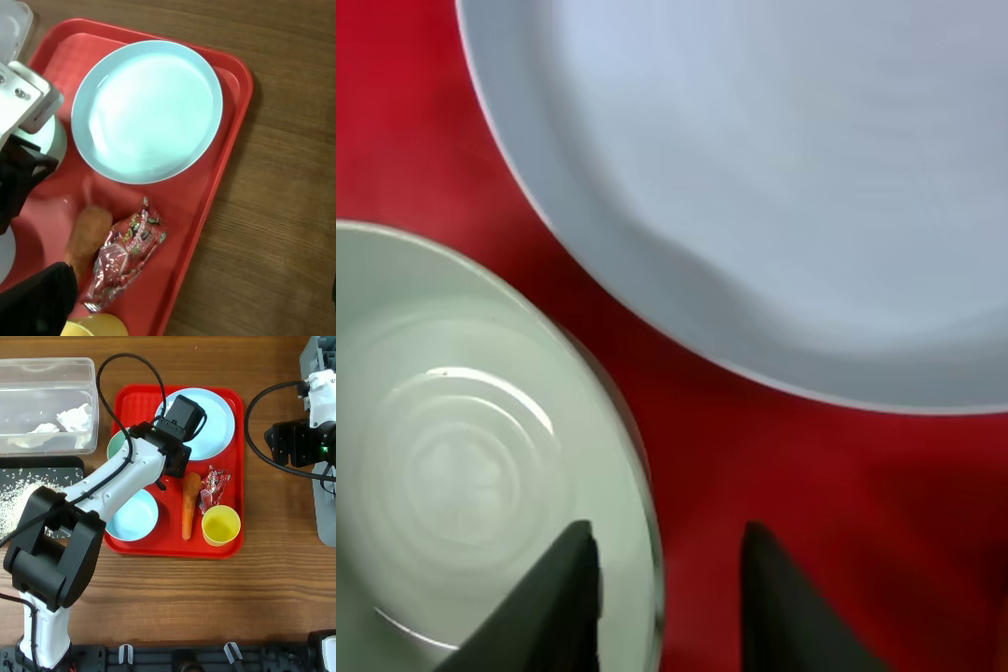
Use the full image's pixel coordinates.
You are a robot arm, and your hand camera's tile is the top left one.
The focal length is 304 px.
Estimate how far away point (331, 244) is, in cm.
31.5
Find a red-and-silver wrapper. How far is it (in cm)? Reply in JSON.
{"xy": [127, 247], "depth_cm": 32.3}
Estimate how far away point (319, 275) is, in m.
0.31
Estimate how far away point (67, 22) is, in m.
0.42
